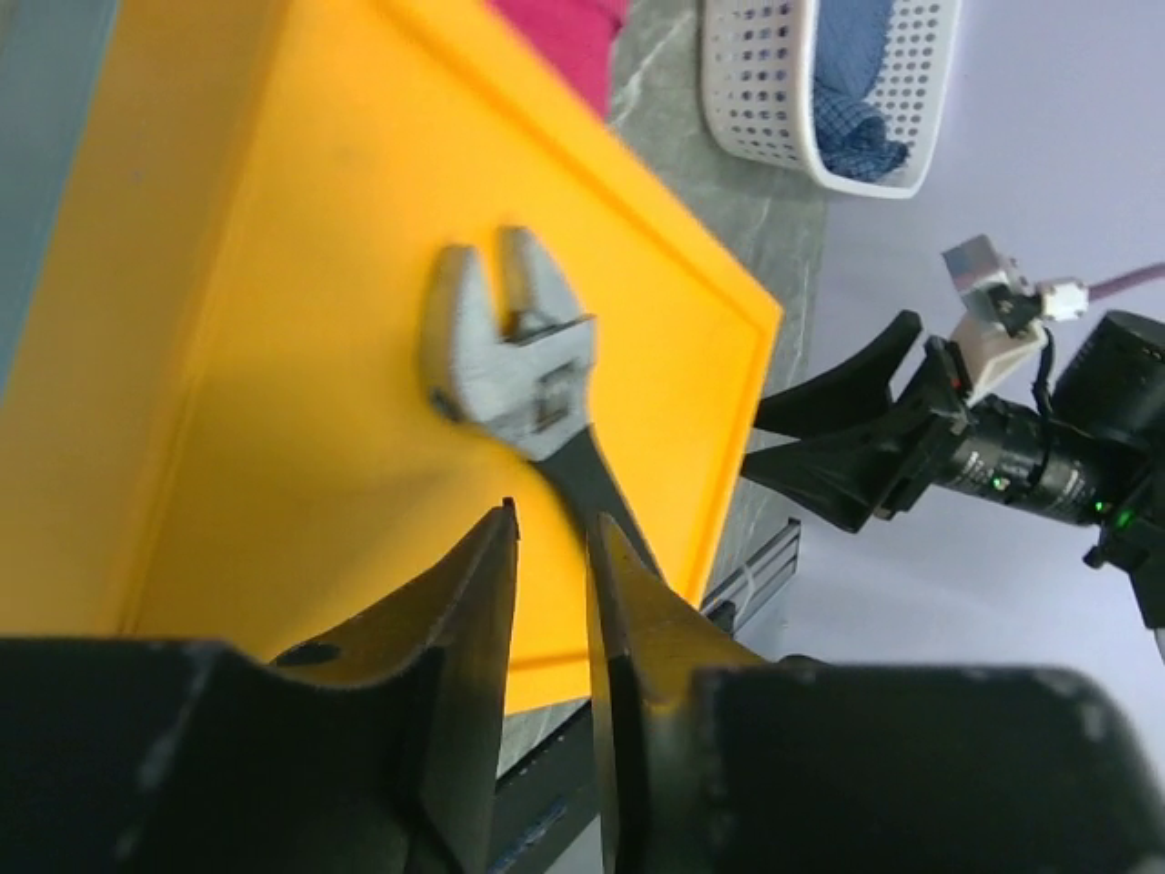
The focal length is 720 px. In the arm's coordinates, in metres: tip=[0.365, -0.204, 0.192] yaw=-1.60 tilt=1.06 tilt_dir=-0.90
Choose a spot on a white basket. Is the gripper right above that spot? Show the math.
White basket: at (758, 40)
Going straight down, the gripper lands at: (441, 492)
Gap right in the image ~ 0.343 m
Gap up in the image ~ 0.173 m
Image right, in the arm's axes = (cos(yaw), sin(yaw)) = (cos(-1.60), sin(-1.60)) = (-0.029, -1.000)
Image up, in the arm's axes = (-sin(yaw), cos(yaw)) = (1.000, -0.029)
Move = gap right * image right + gap up * image up = 0.343 * (-0.029, -1.000) + 0.173 * (1.000, -0.029) = (0.163, -0.348) m
Goal = tip + move = (0.365, -0.204) + (0.163, -0.348) = (0.528, -0.552) m
Length of the move = sqrt(0.163**2 + (-0.348)**2) = 0.384 m
Lined up (within 0.02 m)? 0.384 >= 0.02, so no
